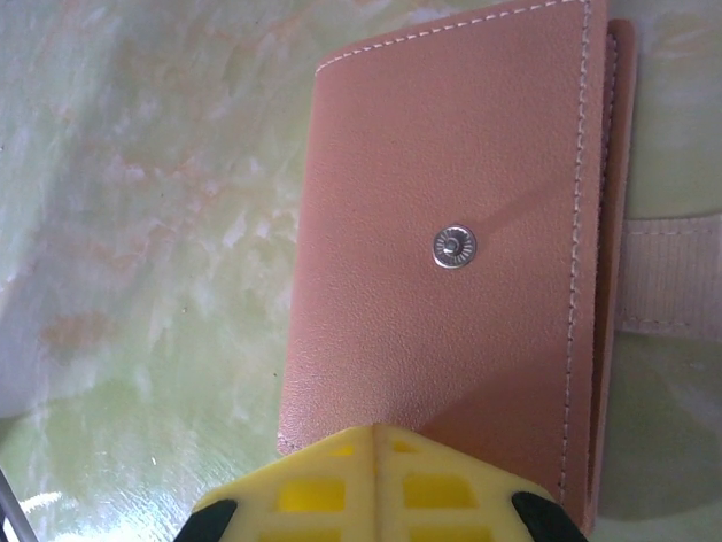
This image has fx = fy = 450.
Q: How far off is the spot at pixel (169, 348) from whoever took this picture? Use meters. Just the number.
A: 0.176
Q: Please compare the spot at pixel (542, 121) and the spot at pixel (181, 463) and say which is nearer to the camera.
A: spot at pixel (542, 121)
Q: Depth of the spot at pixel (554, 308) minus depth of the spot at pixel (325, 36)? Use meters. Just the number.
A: -0.063
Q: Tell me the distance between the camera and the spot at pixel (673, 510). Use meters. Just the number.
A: 0.079
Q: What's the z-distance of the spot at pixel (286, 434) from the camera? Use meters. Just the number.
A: 0.112
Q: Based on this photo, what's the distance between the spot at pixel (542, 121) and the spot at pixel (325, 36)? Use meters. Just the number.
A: 0.088
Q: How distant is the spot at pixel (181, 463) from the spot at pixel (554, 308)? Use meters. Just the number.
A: 0.145
